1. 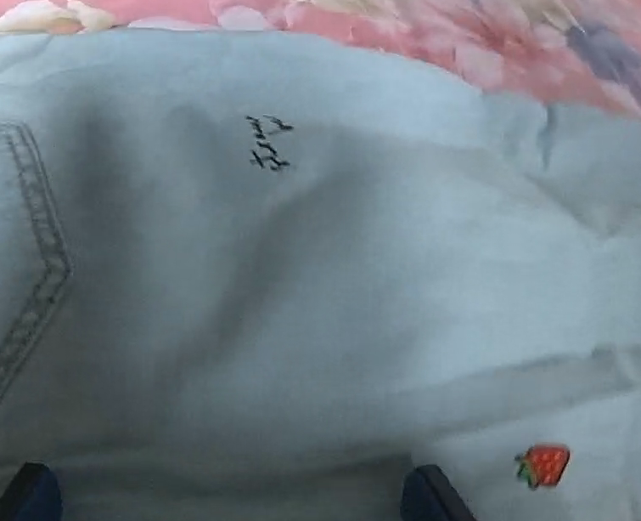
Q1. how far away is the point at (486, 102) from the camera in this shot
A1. 19.7 centimetres

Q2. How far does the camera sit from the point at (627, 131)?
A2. 19.8 centimetres

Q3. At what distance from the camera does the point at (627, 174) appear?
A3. 19.3 centimetres

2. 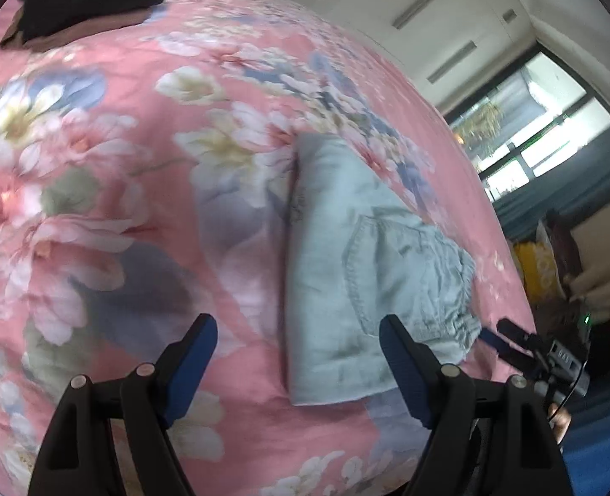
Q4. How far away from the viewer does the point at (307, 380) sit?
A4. 12.8 centimetres

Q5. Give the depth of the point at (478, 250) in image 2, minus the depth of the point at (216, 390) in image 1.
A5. 36.8 centimetres

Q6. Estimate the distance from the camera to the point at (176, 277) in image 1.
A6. 12.9 centimetres

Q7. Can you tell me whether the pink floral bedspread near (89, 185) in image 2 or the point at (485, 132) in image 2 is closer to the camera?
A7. the pink floral bedspread near (89, 185) in image 2

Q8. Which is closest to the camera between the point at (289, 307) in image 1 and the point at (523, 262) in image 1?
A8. the point at (289, 307) in image 1

